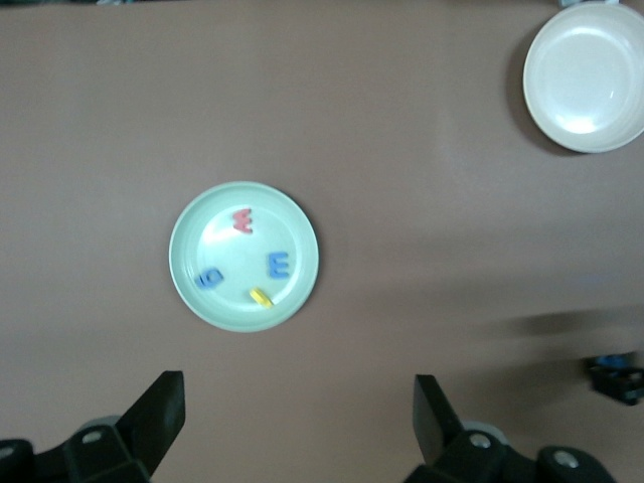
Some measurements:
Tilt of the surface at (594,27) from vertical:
73°
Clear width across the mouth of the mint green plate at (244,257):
19.1 centimetres
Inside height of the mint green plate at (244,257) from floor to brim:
2.0 centimetres
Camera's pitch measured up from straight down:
3°
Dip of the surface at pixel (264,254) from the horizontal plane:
4°
